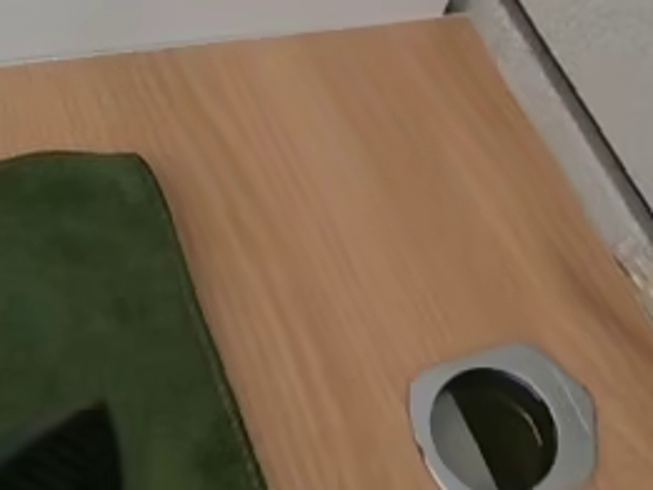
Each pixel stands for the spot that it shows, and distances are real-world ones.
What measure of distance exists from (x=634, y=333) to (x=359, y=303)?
0.132m

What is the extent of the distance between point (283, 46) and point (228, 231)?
0.110 metres

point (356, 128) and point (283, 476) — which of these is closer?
point (283, 476)

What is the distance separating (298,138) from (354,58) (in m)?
0.060

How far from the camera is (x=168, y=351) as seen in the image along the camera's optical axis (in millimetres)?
383

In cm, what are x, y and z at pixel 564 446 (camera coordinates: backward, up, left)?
(-40.3, -8.5, -10.0)

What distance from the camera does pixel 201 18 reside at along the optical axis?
44.0 centimetres

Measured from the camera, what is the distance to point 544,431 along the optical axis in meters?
0.405

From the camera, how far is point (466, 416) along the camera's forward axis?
40.0 centimetres

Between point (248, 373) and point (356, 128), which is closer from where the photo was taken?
point (248, 373)

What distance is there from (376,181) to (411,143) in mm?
31

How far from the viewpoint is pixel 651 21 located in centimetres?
41.4

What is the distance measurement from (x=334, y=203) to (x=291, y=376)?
8.6cm

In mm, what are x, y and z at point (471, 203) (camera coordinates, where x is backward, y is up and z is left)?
(-459, 20, -69)

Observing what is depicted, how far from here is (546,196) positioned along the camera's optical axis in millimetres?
474

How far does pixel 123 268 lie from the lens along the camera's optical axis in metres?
0.395

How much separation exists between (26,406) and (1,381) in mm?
13

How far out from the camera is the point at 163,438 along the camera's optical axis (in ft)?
1.202

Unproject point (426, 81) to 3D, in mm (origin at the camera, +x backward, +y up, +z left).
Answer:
(-492, 84, -51)

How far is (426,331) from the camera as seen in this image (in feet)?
1.365
